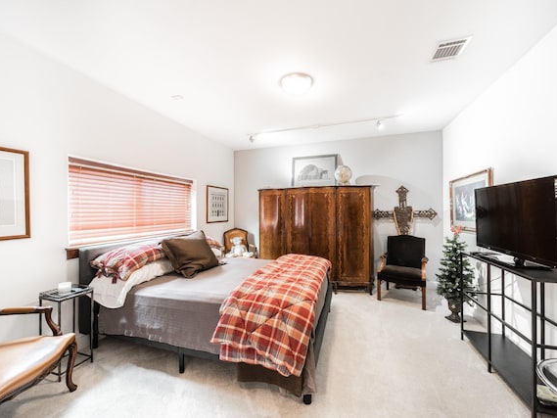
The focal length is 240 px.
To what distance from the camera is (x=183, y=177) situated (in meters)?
3.71

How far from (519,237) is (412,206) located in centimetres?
247

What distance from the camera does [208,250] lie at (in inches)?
119

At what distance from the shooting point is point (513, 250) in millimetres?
1874

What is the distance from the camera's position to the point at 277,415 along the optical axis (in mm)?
1605

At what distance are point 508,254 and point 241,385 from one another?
7.89 feet

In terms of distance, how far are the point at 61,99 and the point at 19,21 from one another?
0.62 meters

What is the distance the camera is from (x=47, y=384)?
1.87 meters

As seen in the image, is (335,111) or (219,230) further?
(219,230)

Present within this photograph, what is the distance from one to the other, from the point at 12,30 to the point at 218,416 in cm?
317

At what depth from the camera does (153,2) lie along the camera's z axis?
1.52 metres

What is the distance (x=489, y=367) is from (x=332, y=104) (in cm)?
307

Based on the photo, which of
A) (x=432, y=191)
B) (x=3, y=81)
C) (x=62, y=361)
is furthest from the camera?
(x=432, y=191)

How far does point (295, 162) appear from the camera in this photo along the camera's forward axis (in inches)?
189

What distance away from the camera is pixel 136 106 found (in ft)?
9.55

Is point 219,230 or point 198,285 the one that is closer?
point 198,285

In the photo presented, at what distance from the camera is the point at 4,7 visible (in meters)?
1.57

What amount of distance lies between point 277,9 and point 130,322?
2759 millimetres

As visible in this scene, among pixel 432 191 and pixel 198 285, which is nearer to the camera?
pixel 198 285

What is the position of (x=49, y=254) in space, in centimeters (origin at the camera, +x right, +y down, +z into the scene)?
(-206, 41, 214)

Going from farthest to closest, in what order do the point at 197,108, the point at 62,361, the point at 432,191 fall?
the point at 432,191
the point at 197,108
the point at 62,361

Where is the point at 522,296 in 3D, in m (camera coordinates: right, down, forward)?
(2.21, 0.79, 2.15)

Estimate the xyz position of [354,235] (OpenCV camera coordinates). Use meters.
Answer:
(1.26, 0.44, 3.91)
